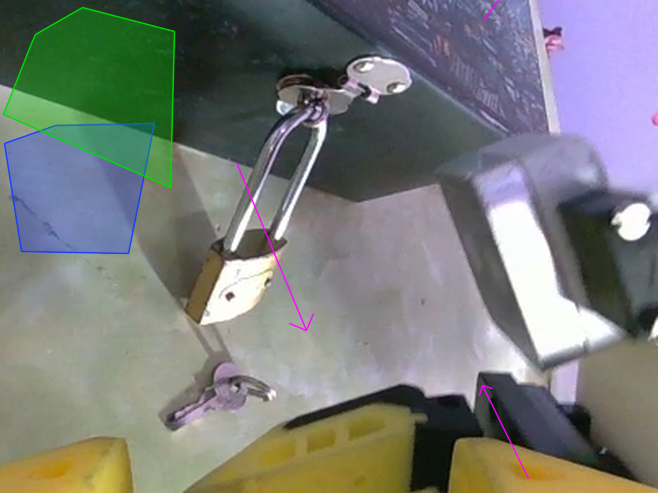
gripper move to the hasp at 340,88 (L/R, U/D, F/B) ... 12 millimeters to the right, 23 millimeters up, 95 millimeters forward
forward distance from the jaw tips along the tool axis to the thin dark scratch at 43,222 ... 78 millimeters
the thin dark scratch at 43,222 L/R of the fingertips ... left
